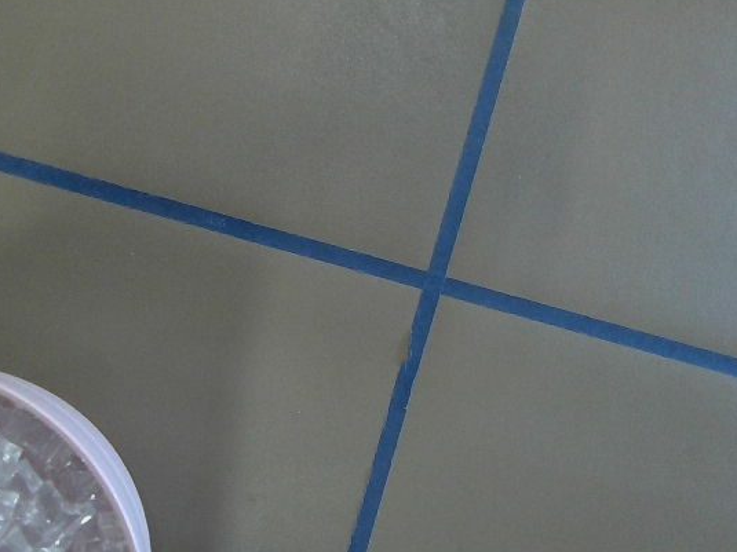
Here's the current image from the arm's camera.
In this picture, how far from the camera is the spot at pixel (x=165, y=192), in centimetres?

33.6 centimetres

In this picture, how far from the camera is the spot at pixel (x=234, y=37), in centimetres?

33.8 centimetres

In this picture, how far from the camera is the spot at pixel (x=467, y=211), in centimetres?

34.9 centimetres

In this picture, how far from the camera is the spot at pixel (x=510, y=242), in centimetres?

35.1 centimetres

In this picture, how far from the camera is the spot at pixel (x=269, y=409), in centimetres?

34.2 centimetres

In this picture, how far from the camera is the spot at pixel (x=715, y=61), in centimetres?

35.9 centimetres

